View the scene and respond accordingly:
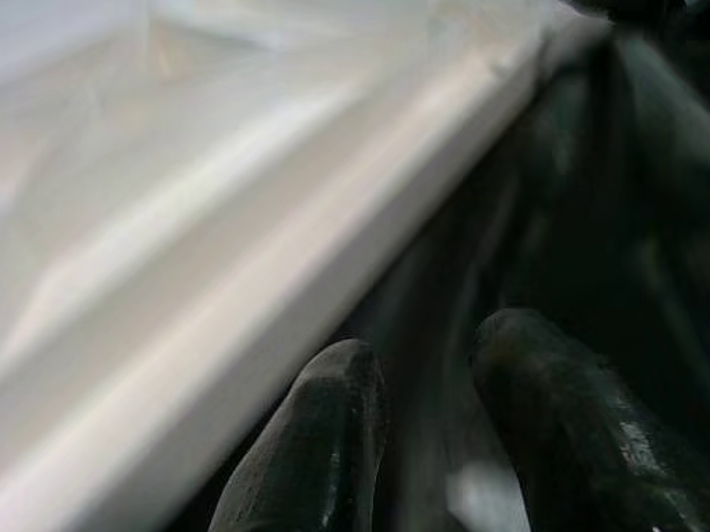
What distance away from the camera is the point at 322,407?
0.07 m

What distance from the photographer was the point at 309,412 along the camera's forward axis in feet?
0.23

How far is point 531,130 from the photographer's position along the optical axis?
287 millimetres

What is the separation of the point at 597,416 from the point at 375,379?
36 mm

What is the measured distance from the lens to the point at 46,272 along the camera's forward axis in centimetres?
20.8

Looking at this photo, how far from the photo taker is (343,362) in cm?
8.3

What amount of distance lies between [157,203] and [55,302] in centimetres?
5.7

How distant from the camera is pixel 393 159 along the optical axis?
0.24 m

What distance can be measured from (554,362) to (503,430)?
0.055ft

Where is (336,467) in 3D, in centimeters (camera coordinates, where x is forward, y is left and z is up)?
(6.3, 0.2, -2.3)

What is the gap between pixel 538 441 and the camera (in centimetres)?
7.2

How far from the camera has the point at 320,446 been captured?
0.07m

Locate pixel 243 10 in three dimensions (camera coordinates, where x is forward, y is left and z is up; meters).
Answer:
(0.338, 0.064, 0.149)

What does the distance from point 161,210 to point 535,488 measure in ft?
0.64

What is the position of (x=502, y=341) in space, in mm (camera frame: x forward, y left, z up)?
(86, -23, -12)

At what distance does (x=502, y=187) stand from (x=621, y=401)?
0.21 m

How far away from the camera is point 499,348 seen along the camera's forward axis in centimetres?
8.5

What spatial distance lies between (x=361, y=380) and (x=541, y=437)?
0.03 m
